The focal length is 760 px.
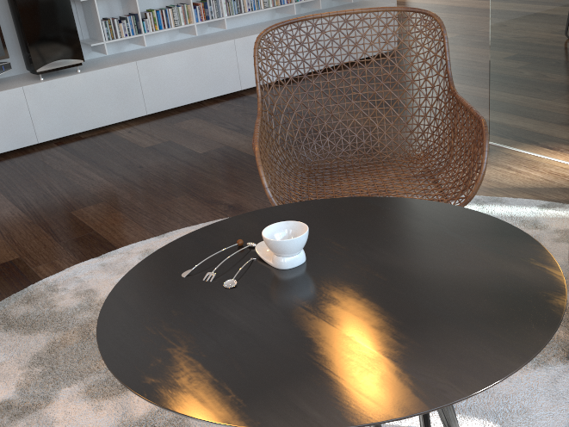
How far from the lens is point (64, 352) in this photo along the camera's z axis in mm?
2196

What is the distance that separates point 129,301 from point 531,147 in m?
2.32

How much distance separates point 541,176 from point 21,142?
269 cm

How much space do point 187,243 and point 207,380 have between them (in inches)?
21.1

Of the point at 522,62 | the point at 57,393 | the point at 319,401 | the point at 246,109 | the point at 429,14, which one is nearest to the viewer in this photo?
the point at 319,401

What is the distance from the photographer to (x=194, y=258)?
1572 millimetres

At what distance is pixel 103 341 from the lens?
1.31m

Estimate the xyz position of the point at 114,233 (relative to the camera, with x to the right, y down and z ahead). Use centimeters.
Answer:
(-66, 8, 299)

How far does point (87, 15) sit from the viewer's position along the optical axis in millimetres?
4507

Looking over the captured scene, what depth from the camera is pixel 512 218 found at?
266cm

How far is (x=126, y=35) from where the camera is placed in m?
4.50

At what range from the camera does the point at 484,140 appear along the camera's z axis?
2266 millimetres

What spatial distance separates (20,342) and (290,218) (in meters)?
1.05

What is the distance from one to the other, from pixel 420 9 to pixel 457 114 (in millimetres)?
392

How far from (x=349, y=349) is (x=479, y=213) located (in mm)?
565

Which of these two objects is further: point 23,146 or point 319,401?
point 23,146

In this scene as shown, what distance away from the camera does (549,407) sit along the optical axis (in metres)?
1.69

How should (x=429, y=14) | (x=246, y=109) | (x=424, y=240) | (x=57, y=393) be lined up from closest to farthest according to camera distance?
(x=424, y=240) < (x=57, y=393) < (x=429, y=14) < (x=246, y=109)

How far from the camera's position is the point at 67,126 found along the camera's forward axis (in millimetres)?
4293

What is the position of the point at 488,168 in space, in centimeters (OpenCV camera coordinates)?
(85, -19, 318)

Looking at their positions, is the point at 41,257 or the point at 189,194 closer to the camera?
the point at 41,257

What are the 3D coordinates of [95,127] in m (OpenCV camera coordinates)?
(-1.06, -0.47, 4.38)

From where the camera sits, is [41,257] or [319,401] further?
[41,257]
